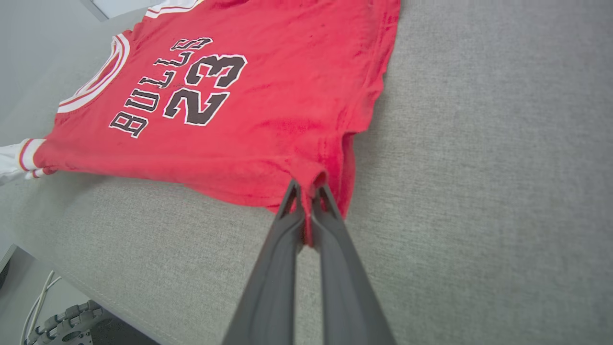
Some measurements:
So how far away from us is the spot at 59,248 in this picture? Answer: approximately 23.3 centimetres
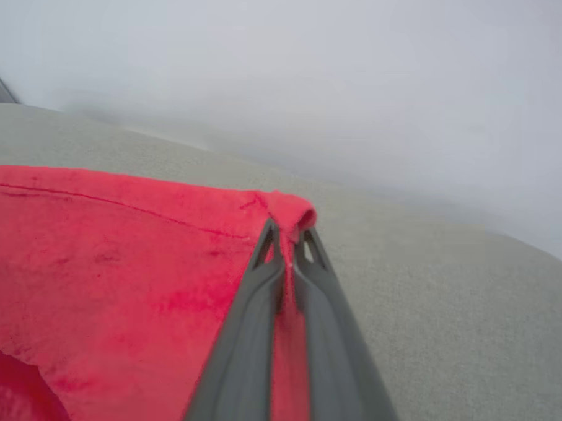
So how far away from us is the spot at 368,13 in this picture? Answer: approximately 40.0 centimetres
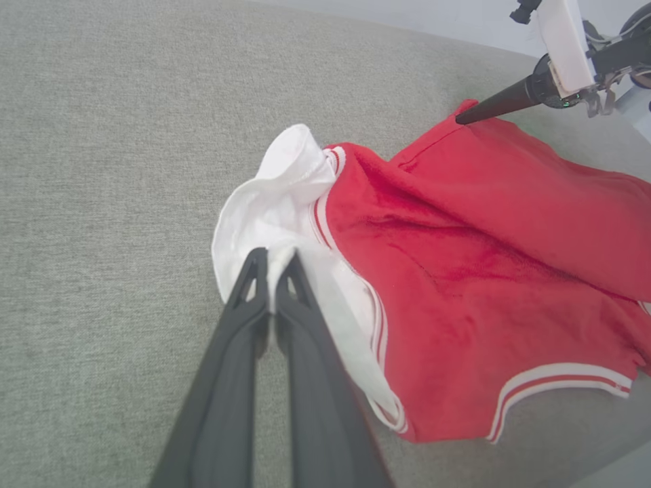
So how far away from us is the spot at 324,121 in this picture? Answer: approximately 26.4 centimetres
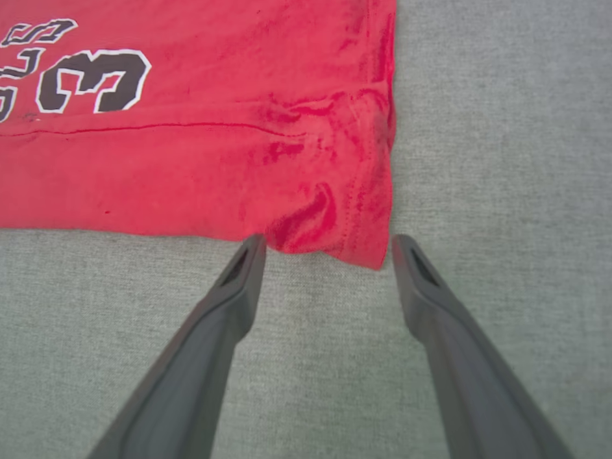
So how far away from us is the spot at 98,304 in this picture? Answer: approximately 16.5 centimetres
